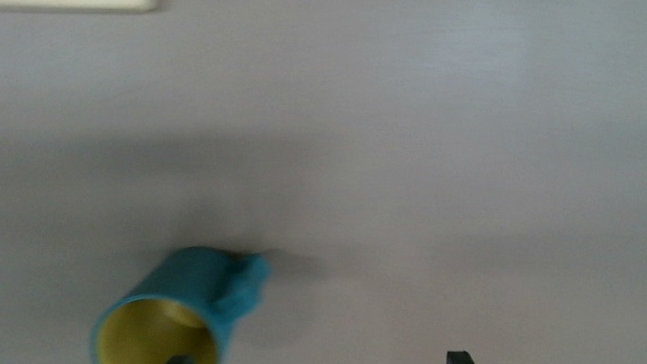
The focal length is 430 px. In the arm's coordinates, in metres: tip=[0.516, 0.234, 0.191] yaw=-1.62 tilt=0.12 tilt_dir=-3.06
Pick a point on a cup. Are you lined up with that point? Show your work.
Cup: pixel (172, 323)
Spot straight below the gripper: (330, 224)
Gap right in the picture ≈ -0.123 m
Gap up in the picture ≈ -0.068 m
Picture right, in the arm's axes = (cos(yaw), sin(yaw)) = (cos(-1.62), sin(-1.62)) = (-0.049, -0.999)
Picture up, in the arm's axes = (-sin(yaw), cos(yaw)) = (0.999, -0.049)
Move = gap right × picture right + gap up × picture up = -0.123 × (-0.049, -0.999) + (-0.068) × (0.999, -0.049) = (-0.062, 0.126) m
New position = tip + move = (0.516, 0.234) + (-0.062, 0.126) = (0.454, 0.360) m
Distance to move = √((-0.062)² + 0.126²) = 0.140 m
Lined up (within 0.02 m)? 0.140 ≥ 0.02, so no
